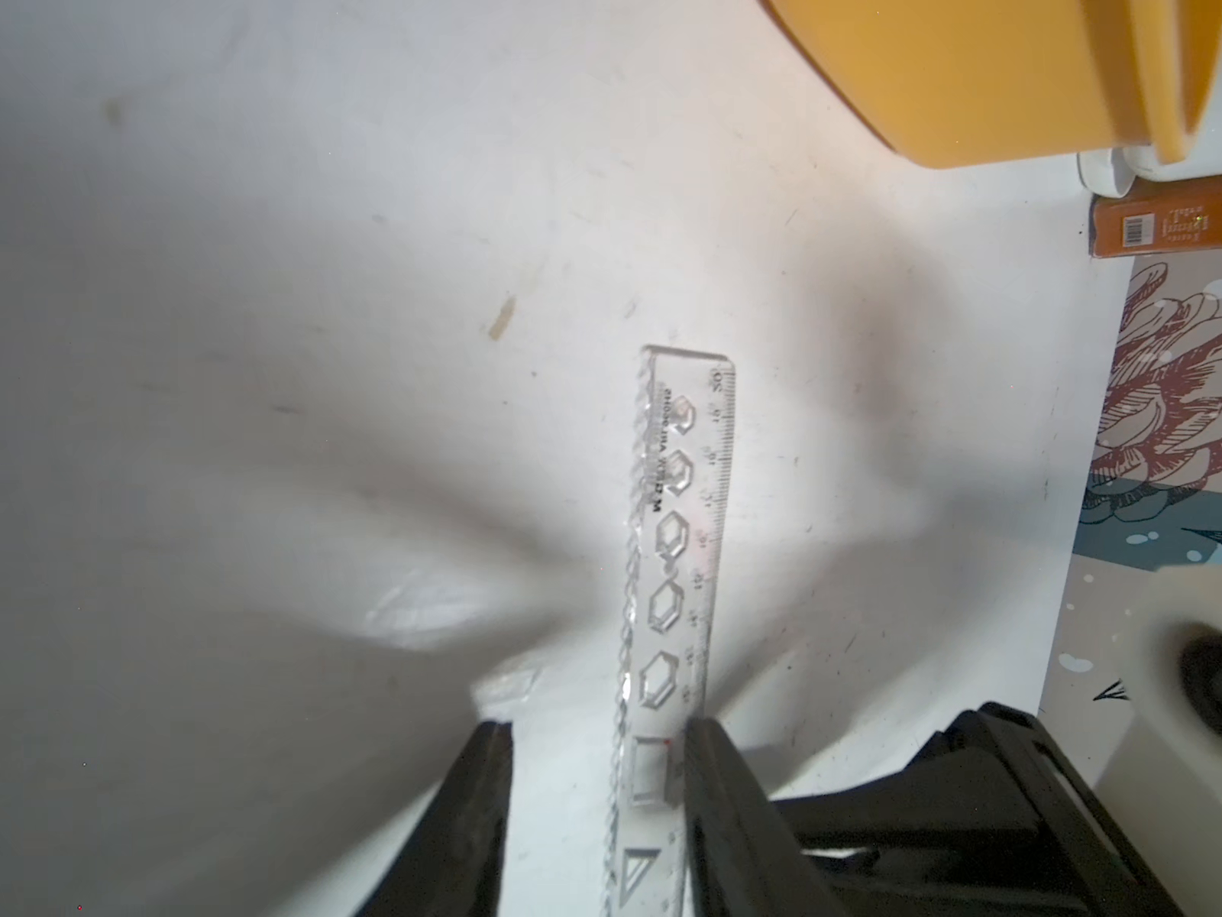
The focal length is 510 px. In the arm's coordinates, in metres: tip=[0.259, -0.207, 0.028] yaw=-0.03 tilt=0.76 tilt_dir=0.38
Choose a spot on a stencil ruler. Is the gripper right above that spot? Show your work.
Stencil ruler: at (679, 516)
Spot straight below the gripper: (549, 693)
Offset right in the image ~ 0.037 m
Offset up in the image ~ 0.029 m
Image right, in the arm's axes = (cos(yaw), sin(yaw)) = (cos(-0.03), sin(-0.03)) = (1.000, -0.030)
Image up, in the arm's axes = (-sin(yaw), cos(yaw)) = (0.030, 1.000)
Move = offset right * image right + offset up * image up = 0.037 * (1.000, -0.030) + 0.029 * (0.030, 1.000) = (0.038, 0.028) m
Goal = tip + move = (0.259, -0.207) + (0.038, 0.028) = (0.297, -0.179) m
Distance to move = sqrt(0.038**2 + 0.028**2) = 0.047 m
Lined up (within 0.02 m)? 0.047 >= 0.02, so no
